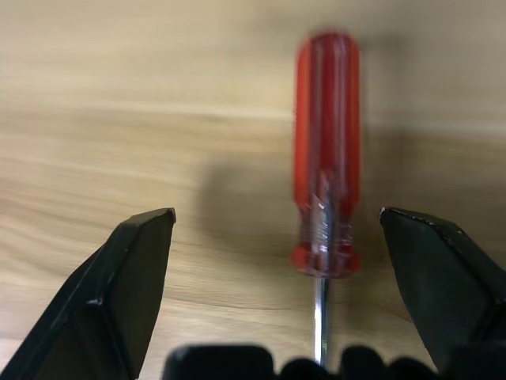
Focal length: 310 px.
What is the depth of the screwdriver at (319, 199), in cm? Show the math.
True size ≈ 2.0 cm
Opposite edges: (295, 199), (358, 199)
Size in the image = 358 − 295 = 63 px
Depth = focal length × true size ÷ size in the image = 310 × 2.0 ÷ 63 = 9.8 cm
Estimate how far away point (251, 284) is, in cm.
11.3
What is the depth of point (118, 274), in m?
0.064
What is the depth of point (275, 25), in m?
0.127
